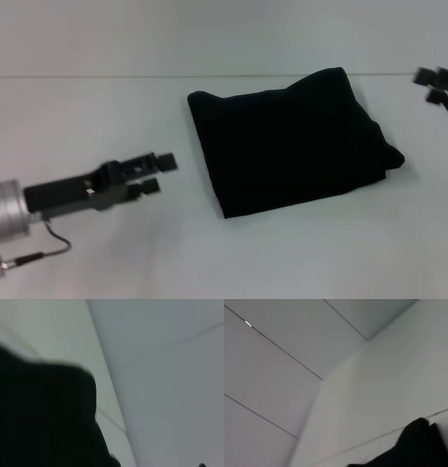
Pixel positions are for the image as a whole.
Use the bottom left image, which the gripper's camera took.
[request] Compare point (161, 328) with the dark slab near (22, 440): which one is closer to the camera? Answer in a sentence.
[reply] For point (161, 328) versus the dark slab near (22, 440), closer to the camera is the dark slab near (22, 440).
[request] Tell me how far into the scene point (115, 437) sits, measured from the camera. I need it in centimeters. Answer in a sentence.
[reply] From where the picture was taken, point (115, 437) is about 85.9 centimeters away.
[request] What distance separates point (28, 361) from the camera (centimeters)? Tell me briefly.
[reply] Point (28, 361) appears at a camera distance of 51.4 centimeters.
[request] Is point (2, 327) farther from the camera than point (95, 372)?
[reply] No
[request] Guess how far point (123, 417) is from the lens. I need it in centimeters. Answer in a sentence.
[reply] Relative to the camera, point (123, 417) sits at a depth of 100.9 centimeters.
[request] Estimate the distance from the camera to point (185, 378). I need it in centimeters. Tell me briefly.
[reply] The image puts point (185, 378) at a depth of 99.7 centimeters.
